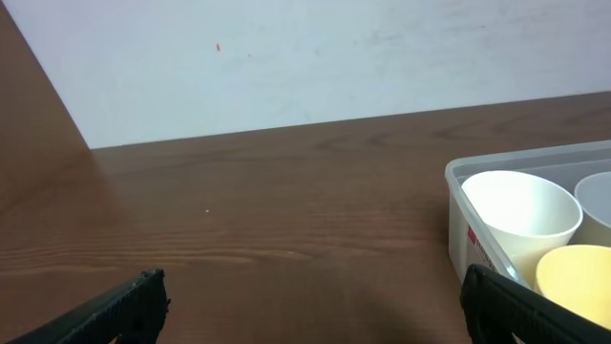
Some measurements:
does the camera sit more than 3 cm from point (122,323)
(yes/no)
yes
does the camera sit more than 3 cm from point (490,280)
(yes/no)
yes
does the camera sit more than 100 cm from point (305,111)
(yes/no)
no
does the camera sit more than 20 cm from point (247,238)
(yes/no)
yes
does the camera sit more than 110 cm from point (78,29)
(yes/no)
no
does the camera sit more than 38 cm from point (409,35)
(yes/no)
yes
